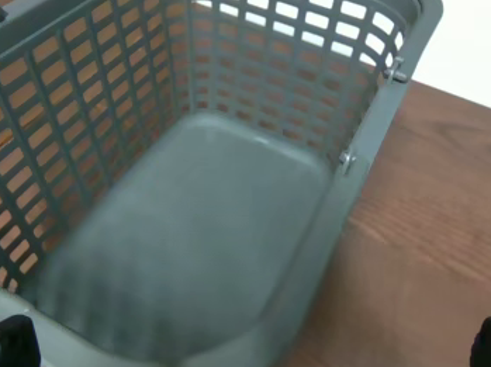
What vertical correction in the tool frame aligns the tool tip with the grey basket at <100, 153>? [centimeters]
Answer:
Down 12 cm
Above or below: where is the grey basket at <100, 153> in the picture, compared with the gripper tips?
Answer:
Above
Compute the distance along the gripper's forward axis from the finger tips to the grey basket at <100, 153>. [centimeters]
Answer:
Roughly 39 cm
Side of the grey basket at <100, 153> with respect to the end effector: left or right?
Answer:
Left
